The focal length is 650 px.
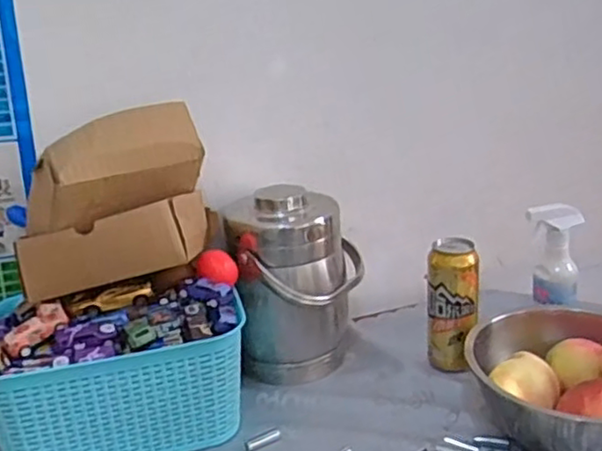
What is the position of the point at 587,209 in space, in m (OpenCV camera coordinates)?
(0.553, -0.030, 1.226)

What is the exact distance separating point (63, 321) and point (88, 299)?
0.184ft

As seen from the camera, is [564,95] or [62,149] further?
[564,95]

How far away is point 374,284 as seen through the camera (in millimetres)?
1026

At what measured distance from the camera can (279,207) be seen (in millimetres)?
826

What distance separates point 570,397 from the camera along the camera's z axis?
0.679 m

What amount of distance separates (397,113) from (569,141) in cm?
35.3

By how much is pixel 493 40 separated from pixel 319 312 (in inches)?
21.00

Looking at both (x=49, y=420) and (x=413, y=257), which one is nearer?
(x=49, y=420)

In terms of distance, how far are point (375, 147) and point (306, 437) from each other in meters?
0.459

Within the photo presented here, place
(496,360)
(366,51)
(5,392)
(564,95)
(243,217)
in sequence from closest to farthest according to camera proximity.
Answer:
(5,392), (496,360), (243,217), (366,51), (564,95)

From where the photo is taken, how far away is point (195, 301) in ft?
2.458

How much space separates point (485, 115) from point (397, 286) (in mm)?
316

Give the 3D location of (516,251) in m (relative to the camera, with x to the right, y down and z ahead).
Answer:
(0.365, 0.045, 1.086)

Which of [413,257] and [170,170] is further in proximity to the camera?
[413,257]

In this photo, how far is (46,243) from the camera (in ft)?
2.321

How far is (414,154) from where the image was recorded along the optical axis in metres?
1.029

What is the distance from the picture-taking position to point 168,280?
0.781 meters

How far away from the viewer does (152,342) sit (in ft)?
2.290

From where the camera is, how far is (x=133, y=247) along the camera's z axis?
71.8 cm

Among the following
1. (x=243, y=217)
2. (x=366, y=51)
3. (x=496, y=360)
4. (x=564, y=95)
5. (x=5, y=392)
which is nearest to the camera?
(x=5, y=392)

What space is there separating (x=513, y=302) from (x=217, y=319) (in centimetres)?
49.8

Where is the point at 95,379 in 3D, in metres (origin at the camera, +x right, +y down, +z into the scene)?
(-0.206, 0.154, 0.678)
